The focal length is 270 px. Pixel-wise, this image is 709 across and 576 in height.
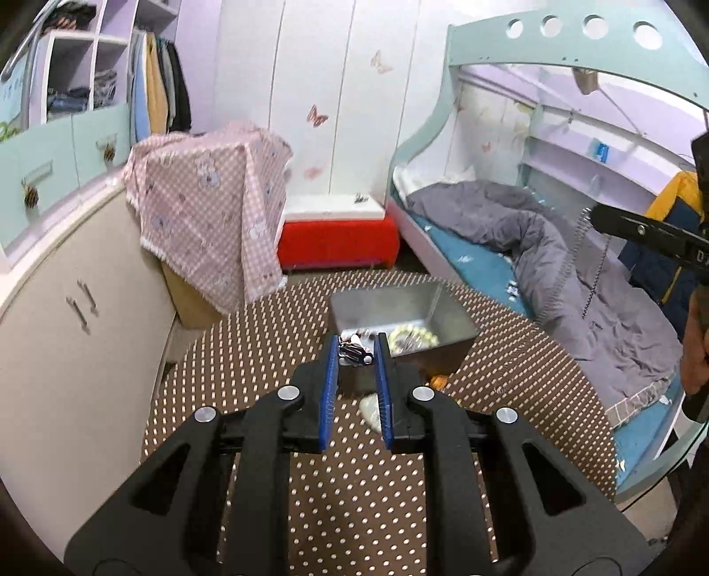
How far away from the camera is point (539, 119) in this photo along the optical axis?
156.4cm

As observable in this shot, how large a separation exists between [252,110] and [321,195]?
68.7 cm

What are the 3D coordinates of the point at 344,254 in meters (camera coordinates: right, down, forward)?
(-0.069, -0.108, 1.562)

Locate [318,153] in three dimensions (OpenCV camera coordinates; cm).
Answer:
(-22.7, -72.4, 153.1)

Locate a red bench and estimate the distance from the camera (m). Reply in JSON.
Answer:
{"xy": [337, 241], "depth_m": 1.498}

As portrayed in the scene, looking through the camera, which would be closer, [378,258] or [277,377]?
[277,377]

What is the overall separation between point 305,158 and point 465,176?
1137 mm

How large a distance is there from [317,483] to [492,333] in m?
0.304

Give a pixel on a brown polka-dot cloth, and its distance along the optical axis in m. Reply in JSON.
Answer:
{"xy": [266, 355], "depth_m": 0.296}

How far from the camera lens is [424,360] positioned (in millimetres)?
254

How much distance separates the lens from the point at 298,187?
1.623m

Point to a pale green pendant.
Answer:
(371, 405)

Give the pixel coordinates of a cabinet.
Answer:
(66, 332)

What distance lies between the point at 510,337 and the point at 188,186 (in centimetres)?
99.9

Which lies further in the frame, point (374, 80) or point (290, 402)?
point (374, 80)

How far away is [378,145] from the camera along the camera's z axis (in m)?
1.581

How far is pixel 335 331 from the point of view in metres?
0.269

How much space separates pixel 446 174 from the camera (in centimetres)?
178.5

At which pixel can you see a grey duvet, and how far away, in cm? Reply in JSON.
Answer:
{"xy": [554, 274], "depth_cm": 75.2}

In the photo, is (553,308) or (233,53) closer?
(553,308)

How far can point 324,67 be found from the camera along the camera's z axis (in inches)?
48.17

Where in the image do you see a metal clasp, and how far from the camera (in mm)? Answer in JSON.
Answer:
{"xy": [352, 352], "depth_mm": 125}

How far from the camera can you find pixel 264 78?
3.874ft
